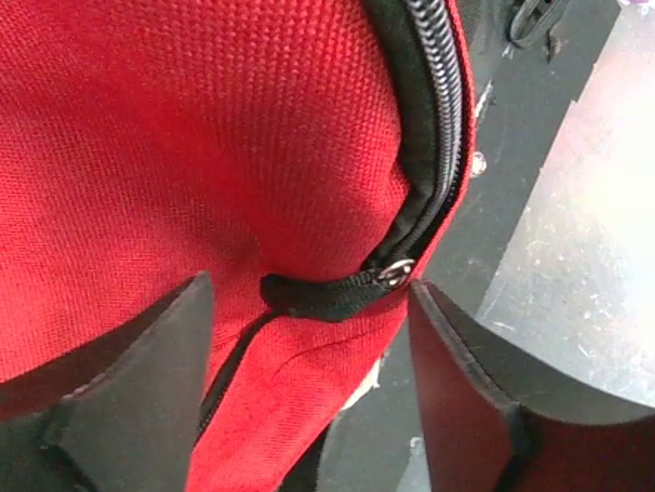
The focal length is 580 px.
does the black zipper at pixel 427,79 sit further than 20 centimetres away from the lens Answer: No.
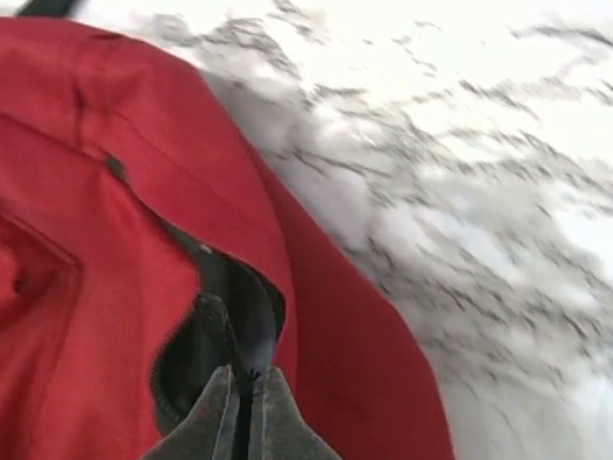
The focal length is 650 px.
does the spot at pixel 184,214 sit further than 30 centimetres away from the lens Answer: No.
